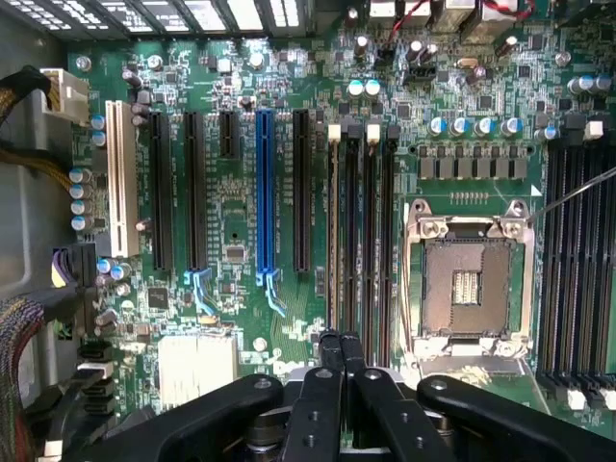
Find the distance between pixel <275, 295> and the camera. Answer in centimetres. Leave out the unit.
22
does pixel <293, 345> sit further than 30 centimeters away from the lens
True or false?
False
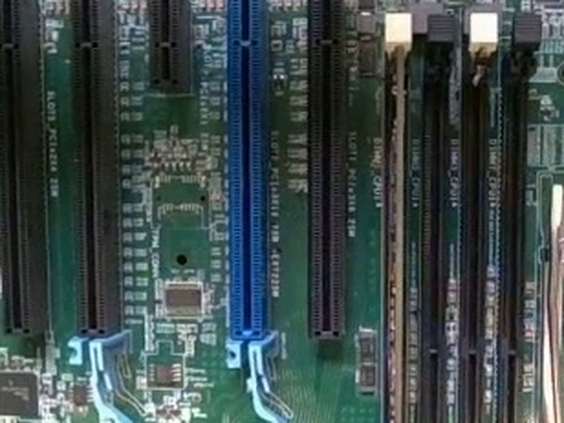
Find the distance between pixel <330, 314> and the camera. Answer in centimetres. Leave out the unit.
19
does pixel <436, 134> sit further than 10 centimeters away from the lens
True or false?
True
